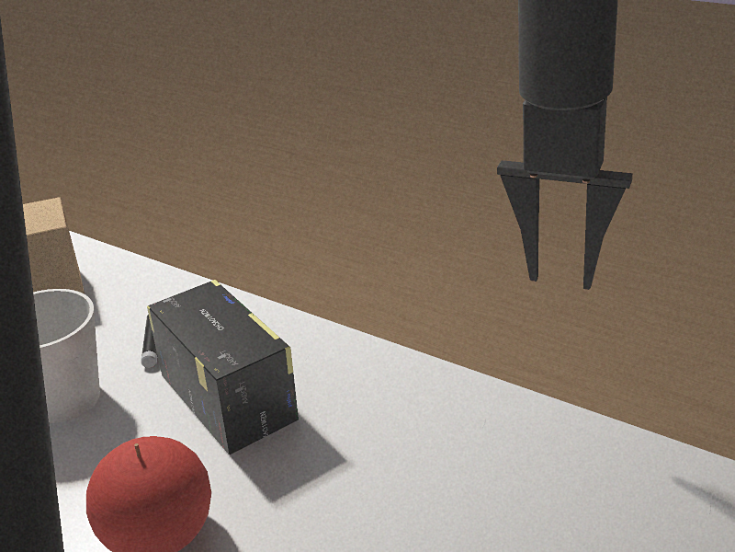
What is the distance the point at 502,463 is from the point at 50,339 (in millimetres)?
387

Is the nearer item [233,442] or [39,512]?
[39,512]

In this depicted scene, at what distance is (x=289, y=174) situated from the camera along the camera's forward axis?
9.325 feet

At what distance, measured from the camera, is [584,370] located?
1904 millimetres

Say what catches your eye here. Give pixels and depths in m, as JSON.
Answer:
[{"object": "box", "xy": [224, 364], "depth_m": 0.607}]

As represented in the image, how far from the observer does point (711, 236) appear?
2386 mm

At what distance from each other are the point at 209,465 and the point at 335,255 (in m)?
1.764

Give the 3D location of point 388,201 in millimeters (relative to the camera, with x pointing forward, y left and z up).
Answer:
(2649, -66, 240)

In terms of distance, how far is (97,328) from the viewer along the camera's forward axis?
78.0cm

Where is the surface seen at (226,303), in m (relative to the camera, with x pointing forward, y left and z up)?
(0.675, 0.115, -0.022)

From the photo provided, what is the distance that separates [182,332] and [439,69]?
3.242m

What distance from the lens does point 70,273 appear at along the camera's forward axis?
79.5 cm

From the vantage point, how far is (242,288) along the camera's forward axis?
7.375 feet

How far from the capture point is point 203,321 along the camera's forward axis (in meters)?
0.654

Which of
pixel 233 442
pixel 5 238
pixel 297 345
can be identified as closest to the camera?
pixel 5 238

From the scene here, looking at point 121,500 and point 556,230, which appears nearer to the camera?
point 121,500

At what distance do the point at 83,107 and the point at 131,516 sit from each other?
3.249 m

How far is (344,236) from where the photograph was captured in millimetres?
2464
